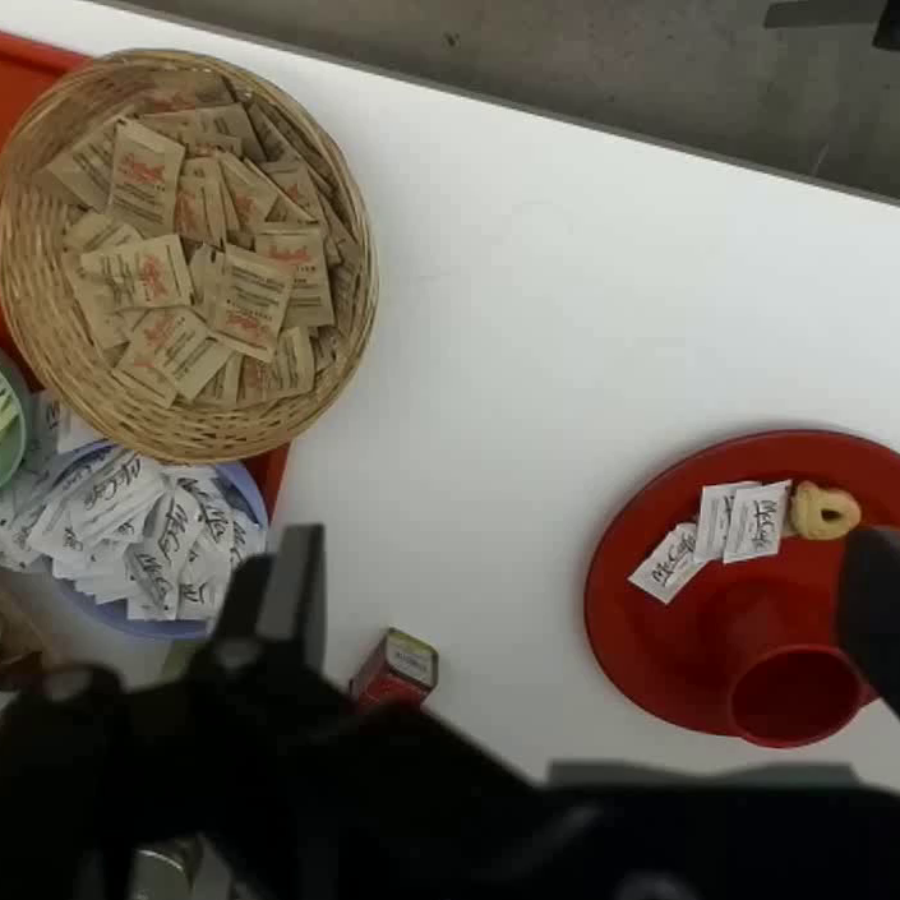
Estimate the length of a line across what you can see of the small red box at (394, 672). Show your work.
Real size: about 5.6 cm
Edge pixels: (368, 655), (428, 696)
Size in the image = sqrt((428 - 368)^2 + (696 - 655)^2) = 73 px
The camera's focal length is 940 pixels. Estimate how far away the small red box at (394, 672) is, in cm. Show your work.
Distance from the camera = focal length * real size / size in the image = 940 * 5.6 / 73 = 72.1 cm
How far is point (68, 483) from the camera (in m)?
0.620
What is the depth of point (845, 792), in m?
0.097
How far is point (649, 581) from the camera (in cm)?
69.1
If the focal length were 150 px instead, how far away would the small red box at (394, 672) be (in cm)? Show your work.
Distance from the camera = focal length * real size / size in the image = 150 * 5.6 / 73 = 11.5 cm
